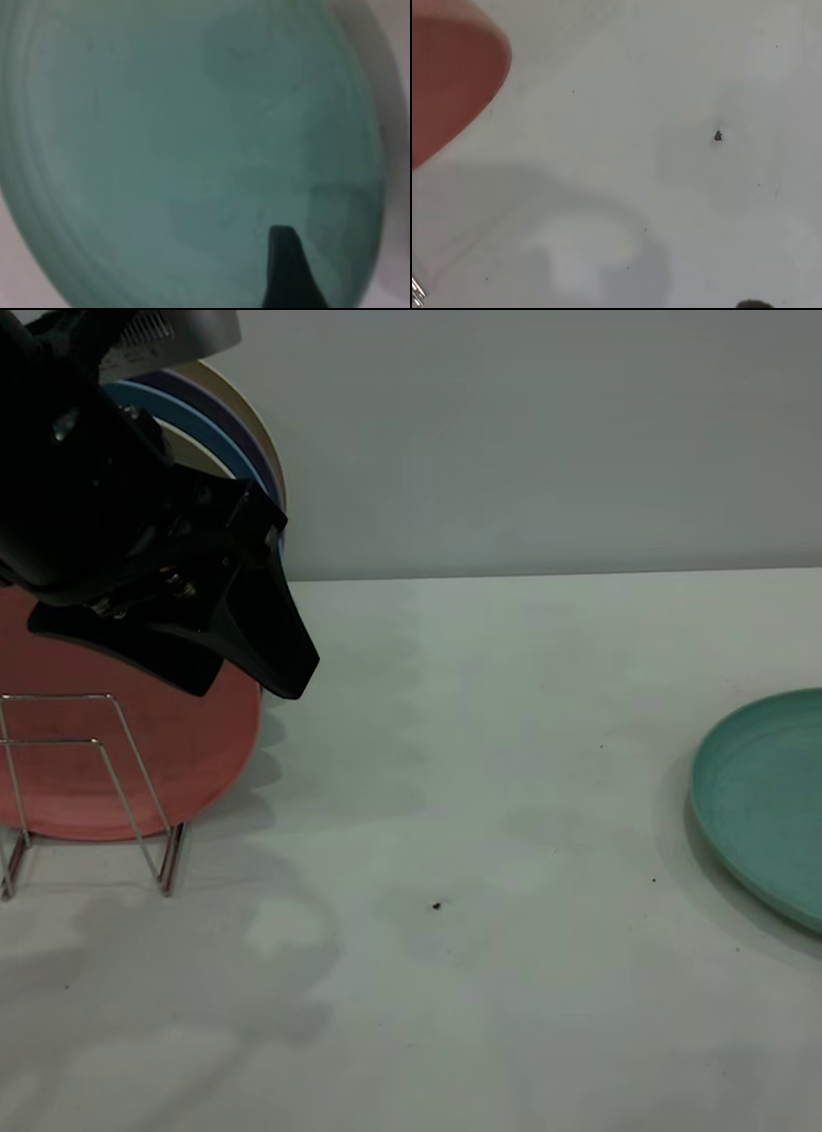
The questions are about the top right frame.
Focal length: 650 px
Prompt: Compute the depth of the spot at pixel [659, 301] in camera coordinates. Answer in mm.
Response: 288 mm

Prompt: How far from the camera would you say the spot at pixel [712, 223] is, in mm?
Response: 299 mm

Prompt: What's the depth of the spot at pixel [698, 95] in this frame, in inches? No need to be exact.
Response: 12 in

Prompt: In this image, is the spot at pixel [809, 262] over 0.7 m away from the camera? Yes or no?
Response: no

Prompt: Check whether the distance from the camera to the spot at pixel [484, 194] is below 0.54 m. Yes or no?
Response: yes

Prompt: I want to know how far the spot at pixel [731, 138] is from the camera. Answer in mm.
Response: 306 mm

